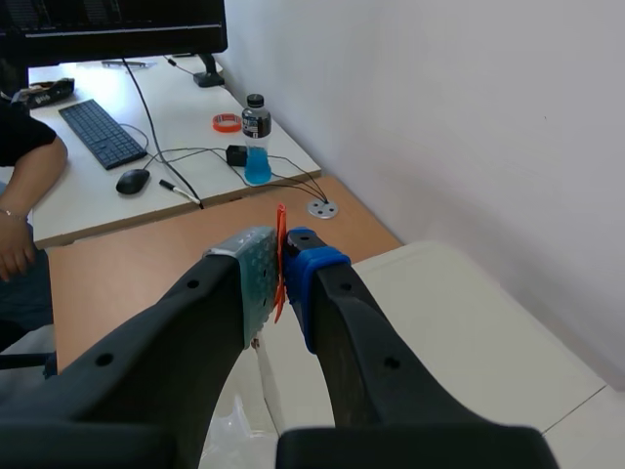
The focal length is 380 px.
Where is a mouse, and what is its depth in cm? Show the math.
Location: (133, 180)
Endpoints: (117, 181), (145, 181)
Apparent size = 145 - 117 = 28 px
Actual size ≈ 6.5 cm
Distance from the camera = focal length · actual size / apparent size = 380 · 6.5 / 28 = 88.2 cm
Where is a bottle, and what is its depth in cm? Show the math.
Location: (257, 117)
Endpoints: (256, 94), (256, 184)
Apparent size = 184 - 94 = 90 px
Actual size ≈ 22.9 cm
Distance from the camera = focal length · actual size / apparent size = 380 · 22.9 / 90 = 96.7 cm
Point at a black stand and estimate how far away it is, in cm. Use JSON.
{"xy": [207, 78], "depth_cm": 143.7}
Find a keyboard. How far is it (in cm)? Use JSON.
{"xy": [107, 141], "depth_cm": 107.4}
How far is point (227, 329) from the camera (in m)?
0.096
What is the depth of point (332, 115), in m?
0.989
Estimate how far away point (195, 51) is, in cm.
120.2
